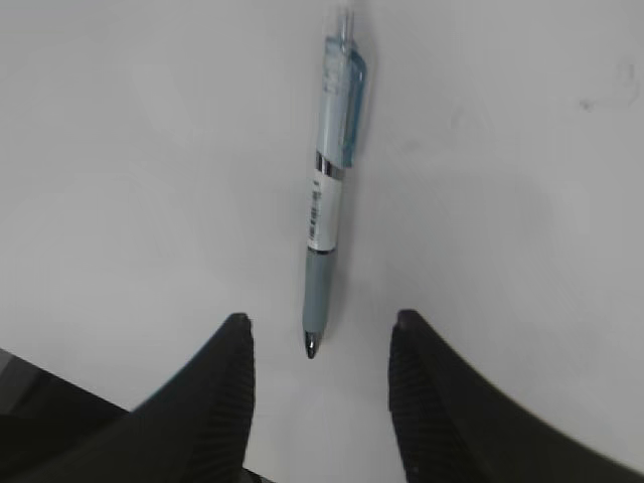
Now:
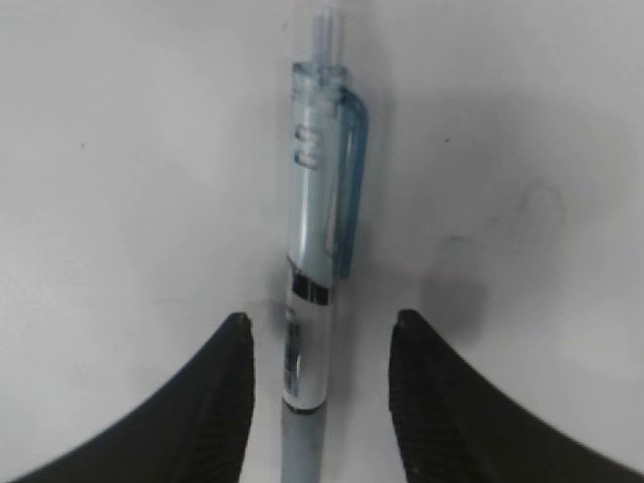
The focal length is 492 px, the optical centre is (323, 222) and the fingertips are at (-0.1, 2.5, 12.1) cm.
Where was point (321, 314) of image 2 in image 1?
[335, 185]
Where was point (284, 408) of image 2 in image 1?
[308, 251]
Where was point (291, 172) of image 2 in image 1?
[321, 96]
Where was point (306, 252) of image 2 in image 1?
[327, 144]
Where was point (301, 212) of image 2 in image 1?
[325, 120]
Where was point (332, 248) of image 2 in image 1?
[343, 144]
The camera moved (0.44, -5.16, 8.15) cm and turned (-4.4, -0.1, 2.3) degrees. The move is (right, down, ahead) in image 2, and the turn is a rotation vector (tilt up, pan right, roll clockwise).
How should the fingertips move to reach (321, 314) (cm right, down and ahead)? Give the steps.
In image 1: (335, 185)
Lens distortion: small
Without the rotation = (335, 185) rotated by (4.4, 0.1, -2.3) degrees = (334, 146)
Parallax in y = 146 - 314 = -168 px
Pixels from centre = 146 - 222 = -76 px
Depth = (focal length × move down - pixels from centre × move ahead) / parallax = (492 × (-5.16) - (-76) × 8.15) / (-168) = (-2538.72 - (-619.4)) / (-168) = -1919.32 / (-168) = 11.4 cm
Right of the camera = (x - centre x) × depth / focal length = (321 - 323) × 11.4 / 492 = 0.0 cm
Down from the camera = (y - centre y) × depth / focal length = (314 - 222) × 11.4 / 492 = 2.1 cm
Offset = (right, down, depth) - fingertips = (0.0, 2.1, 11.4) - (-0.1, 2.5, 12.1) = (0.1, -0.4, -0.7) cm
Between the fingers? yes
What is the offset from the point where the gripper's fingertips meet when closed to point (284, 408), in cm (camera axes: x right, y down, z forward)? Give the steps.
In image 1: (308, 251)
Lens distortion: small
Without the rotation = (308, 251) rotated by (4.4, 0.1, -2.3) degrees = (309, 214)
Parallax in y = 214 - 408 = -194 px
Pixels from centre = 214 - 222 = -8 px
Depth = (focal length × move down - pixels from centre × move ahead) / parallax = (492 × (-5.16) - (-8) × 8.15) / (-194) = (-2538.72 - (-65.2)) / (-194) = -2473.52 / (-194) = 12.8 cm
Right of the camera = (x - centre x) × depth / focal length = (284 - 323) × 12.8 / 492 = -1.0 cm
Down from the camera = (y - centre y) × depth / focal length = (408 - 222) × 12.8 / 492 = 4.8 cm
Offset = (right, down, depth) - fingertips = (-1.0, 4.8, 12.8) - (-0.1, 2.5, 12.1) = (-0.9, 2.3, 0.7) cm
Between the fingers? no
